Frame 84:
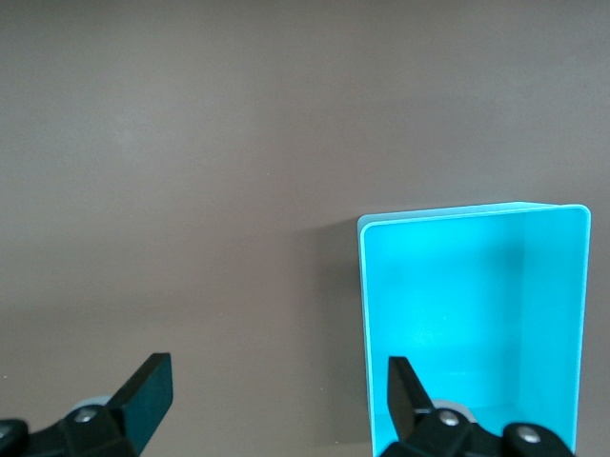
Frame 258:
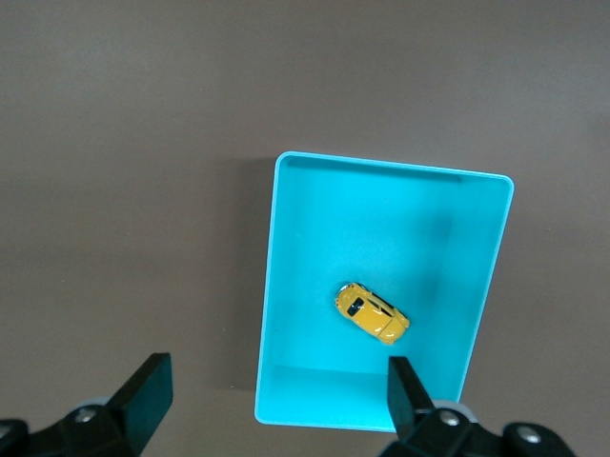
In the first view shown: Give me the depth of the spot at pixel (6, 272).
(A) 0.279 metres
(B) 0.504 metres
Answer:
(B) 0.504 metres
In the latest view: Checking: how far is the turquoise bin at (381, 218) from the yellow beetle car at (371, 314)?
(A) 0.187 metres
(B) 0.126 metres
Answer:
(B) 0.126 metres
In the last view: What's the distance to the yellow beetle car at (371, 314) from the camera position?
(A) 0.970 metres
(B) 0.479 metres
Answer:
(B) 0.479 metres
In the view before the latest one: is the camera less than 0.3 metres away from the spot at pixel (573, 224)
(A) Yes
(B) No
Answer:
(B) No
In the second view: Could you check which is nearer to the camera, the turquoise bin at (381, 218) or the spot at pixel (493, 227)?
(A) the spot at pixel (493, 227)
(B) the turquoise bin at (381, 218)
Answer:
(A) the spot at pixel (493, 227)
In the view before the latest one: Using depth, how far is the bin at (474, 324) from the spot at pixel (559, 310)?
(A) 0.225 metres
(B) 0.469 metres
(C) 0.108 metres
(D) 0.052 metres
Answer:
(C) 0.108 metres
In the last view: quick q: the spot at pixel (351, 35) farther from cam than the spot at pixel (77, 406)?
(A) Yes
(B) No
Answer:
(B) No
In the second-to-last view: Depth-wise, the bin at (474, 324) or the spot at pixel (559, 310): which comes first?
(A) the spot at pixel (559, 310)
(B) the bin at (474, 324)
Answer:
(A) the spot at pixel (559, 310)
